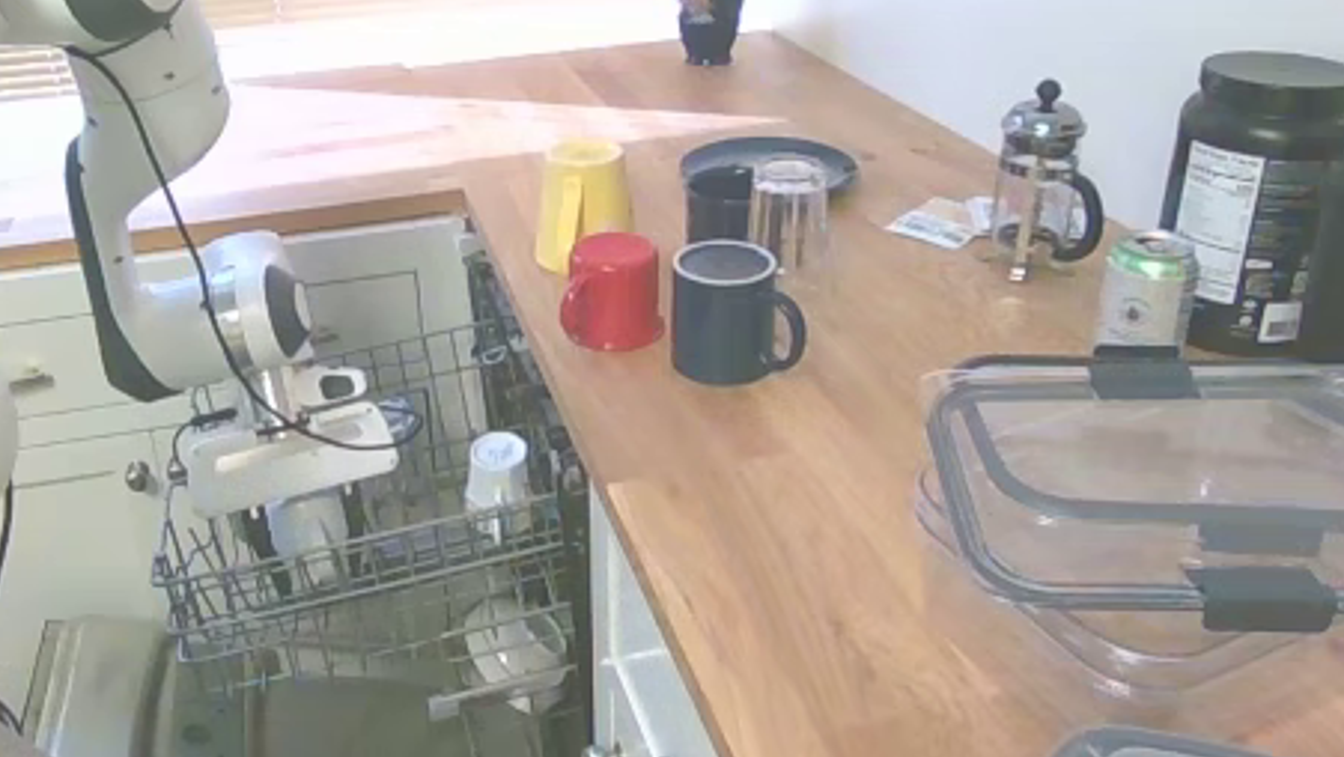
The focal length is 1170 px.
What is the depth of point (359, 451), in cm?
112.1
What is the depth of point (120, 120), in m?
0.857
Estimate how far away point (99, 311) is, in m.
0.970
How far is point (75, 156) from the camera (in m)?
0.901
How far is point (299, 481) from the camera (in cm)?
111.3
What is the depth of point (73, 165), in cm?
90.1
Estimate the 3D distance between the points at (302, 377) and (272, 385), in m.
0.029
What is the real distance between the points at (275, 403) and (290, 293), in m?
0.128
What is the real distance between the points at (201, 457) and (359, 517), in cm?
16.1
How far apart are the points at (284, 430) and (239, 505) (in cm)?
8.5
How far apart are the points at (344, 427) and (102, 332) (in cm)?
25.4
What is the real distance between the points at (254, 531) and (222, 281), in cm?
26.4
